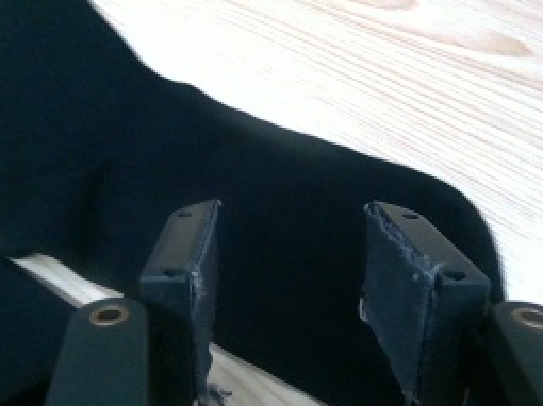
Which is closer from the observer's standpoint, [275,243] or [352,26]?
[275,243]

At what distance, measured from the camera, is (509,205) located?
165 millimetres

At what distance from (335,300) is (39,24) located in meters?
0.165

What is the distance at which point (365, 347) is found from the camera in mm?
131

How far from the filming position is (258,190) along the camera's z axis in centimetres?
16.2

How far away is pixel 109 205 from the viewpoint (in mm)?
161

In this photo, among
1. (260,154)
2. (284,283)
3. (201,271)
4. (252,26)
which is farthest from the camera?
(252,26)

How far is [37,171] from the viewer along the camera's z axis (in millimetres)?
165

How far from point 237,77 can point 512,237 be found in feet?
0.381

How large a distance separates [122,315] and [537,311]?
62 mm

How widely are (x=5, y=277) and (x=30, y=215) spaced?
0.023 m

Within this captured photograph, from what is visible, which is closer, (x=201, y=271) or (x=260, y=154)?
(x=201, y=271)

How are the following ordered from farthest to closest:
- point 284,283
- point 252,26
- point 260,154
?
point 252,26 → point 260,154 → point 284,283

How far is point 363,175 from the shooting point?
0.166 meters

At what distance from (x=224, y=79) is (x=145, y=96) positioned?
0.104ft

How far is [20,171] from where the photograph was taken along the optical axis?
0.542ft

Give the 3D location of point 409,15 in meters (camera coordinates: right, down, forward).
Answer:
(0.058, -0.079, 0.200)

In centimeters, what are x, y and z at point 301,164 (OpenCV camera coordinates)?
(1.0, -1.4, 16.7)

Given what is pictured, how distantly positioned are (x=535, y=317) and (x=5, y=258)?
15.4 cm

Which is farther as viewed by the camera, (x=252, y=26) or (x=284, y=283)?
(x=252, y=26)

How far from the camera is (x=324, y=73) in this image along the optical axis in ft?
0.615

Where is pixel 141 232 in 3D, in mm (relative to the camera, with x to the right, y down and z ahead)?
(-44, 10, 154)

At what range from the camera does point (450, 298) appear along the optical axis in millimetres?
71
